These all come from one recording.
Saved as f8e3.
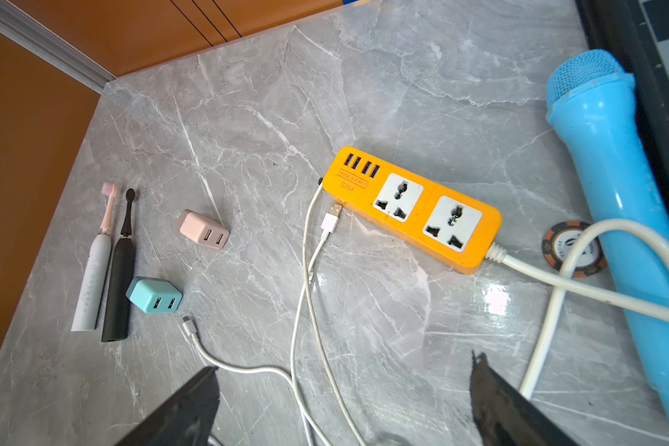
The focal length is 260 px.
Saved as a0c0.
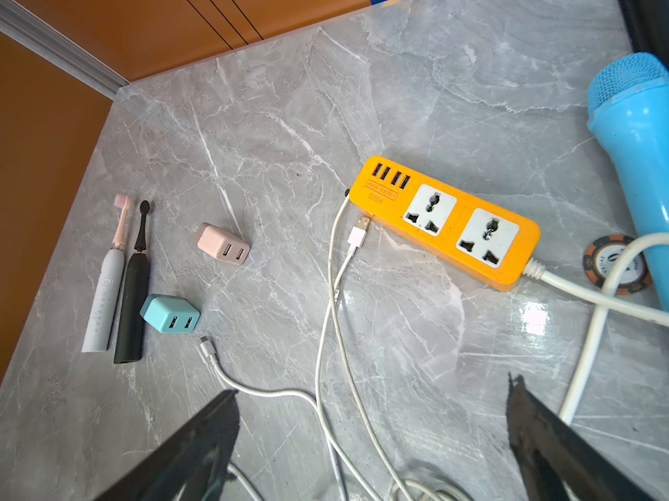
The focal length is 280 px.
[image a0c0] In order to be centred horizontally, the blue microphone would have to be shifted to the left.
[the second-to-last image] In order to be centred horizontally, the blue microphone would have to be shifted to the left.
